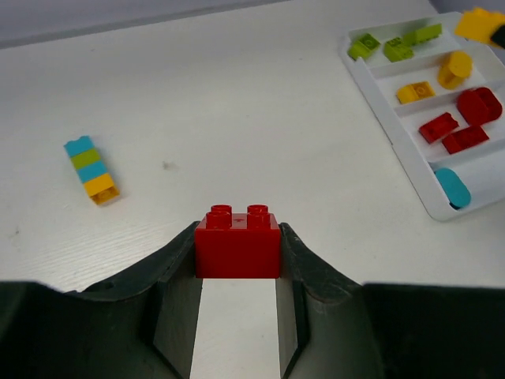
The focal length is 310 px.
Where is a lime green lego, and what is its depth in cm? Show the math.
Pixel: (365, 45)
Opposite edges: (355, 41), (371, 55)
Span in the image = sqrt((371 - 355)**2 + (55 - 41)**2) = 21 px
Actual span ~ 3.7 cm
Depth = focal length * actual span / span in the image = 310 * 3.7 / 21 = 54.6 cm
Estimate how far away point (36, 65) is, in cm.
44.2
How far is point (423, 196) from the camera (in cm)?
44.7
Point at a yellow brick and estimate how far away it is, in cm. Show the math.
Pixel: (100, 189)
Opposite edges: (88, 195), (113, 183)
Span in the image = sqrt((113 - 88)**2 + (195 - 183)**2) = 28 px
Actual span ~ 3.0 cm
Depth = focal length * actual span / span in the image = 310 * 3.0 / 28 = 33.2 cm
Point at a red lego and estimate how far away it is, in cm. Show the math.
Pixel: (237, 245)
Opposite edges: (195, 241), (279, 241)
Span in the image = 279 - 195 = 84 px
Actual span ~ 3.2 cm
Depth = focal length * actual span / span in the image = 310 * 3.2 / 84 = 11.8 cm
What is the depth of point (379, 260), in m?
0.410
